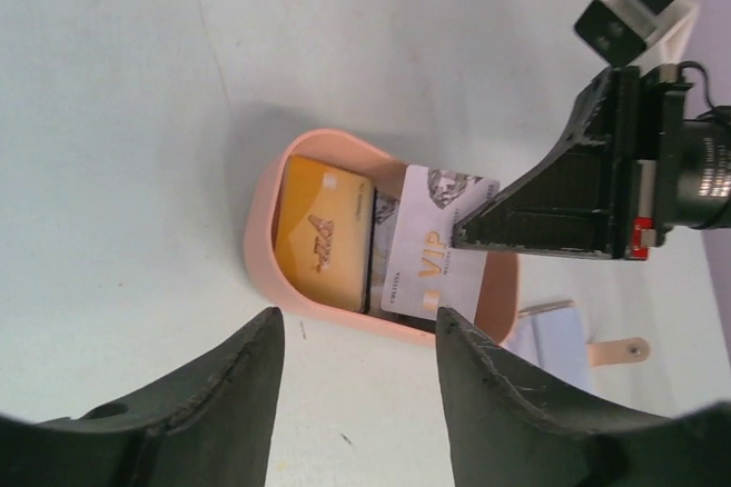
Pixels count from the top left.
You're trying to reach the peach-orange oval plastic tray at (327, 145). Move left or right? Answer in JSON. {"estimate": "left"}
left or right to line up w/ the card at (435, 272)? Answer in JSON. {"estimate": "right"}
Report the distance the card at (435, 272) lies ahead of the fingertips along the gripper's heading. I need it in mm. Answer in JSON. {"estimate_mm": 87}
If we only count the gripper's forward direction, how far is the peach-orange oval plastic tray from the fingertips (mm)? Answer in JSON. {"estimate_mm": 146}
